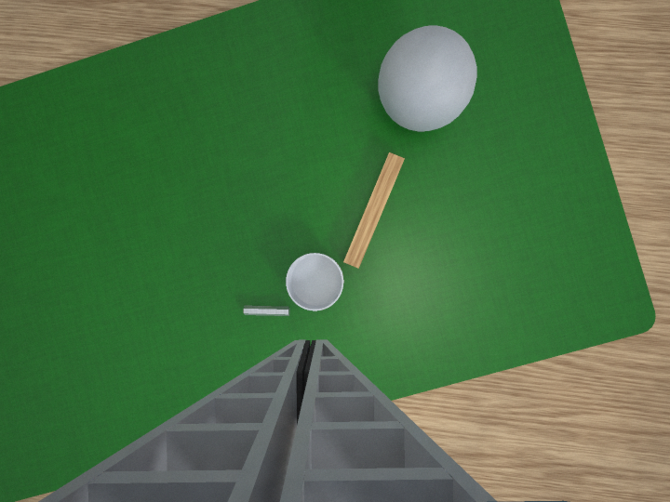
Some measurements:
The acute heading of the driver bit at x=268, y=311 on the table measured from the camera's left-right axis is 1 degree.
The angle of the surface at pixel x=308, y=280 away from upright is 90 degrees.
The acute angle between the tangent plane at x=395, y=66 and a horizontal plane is 48 degrees.
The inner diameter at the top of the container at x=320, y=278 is 4 centimetres.
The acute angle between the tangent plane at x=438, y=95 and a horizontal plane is 38 degrees.
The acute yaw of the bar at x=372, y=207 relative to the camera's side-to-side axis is 67 degrees.
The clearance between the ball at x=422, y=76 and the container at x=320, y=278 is 12 centimetres.
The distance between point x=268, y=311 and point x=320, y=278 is 5 centimetres.
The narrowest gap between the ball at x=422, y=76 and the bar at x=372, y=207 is 2 centimetres.
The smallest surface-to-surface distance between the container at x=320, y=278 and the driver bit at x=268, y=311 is 1 centimetre.
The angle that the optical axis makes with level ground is 87 degrees.
